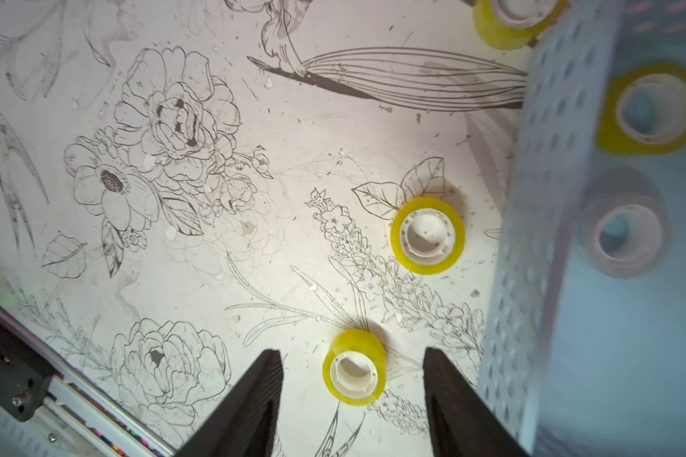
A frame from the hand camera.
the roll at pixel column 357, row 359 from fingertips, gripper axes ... right 3 millimetres, down 108 millimetres, forward 83 millimetres
